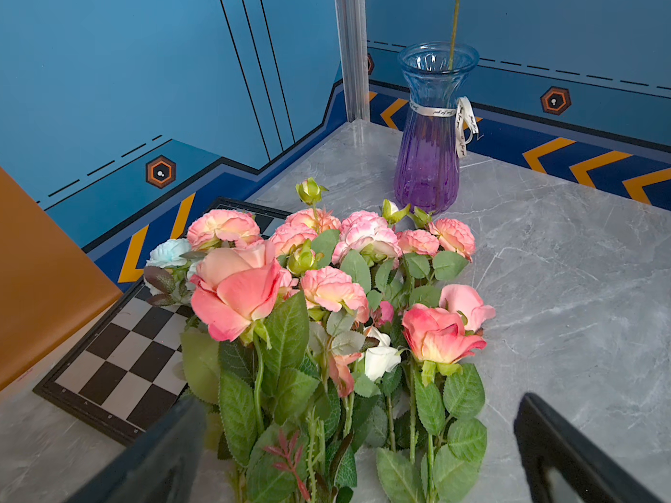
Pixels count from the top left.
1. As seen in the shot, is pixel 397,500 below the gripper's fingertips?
Yes.
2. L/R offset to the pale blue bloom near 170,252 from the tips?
Should be 22.4 cm left.
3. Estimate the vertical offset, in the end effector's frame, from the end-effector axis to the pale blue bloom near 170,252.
Move the gripper 10.5 cm down.
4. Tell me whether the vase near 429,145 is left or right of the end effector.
Right.
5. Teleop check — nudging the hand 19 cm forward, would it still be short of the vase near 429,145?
Yes
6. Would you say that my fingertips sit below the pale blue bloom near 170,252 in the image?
Yes.
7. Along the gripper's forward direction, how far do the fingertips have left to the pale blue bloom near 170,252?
Roughly 26.4 cm.
